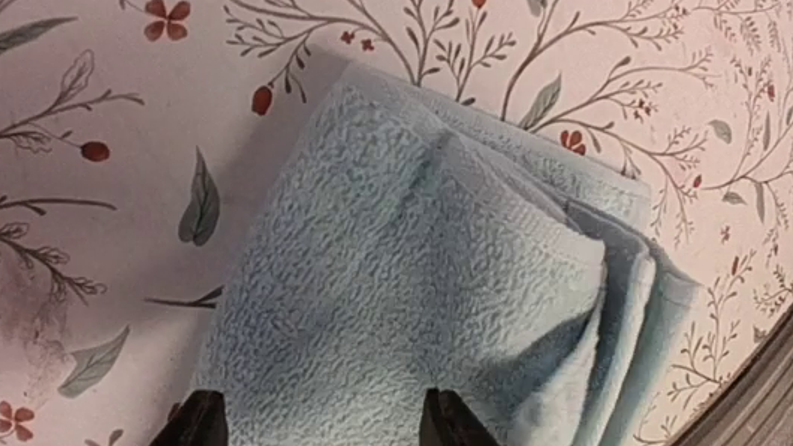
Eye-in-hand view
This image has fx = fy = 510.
Query: How far must I push the gripper forward so the fingertips line up with the towel at 433,249? [centimetres] Roughly is fine.
Result: around 5cm
Query: Find the gripper displacement, left-right and up-down in the camera view, that aligns it with the towel at 433,249. [centimetres] Roughly is fine.
Result: right 3cm and up 1cm
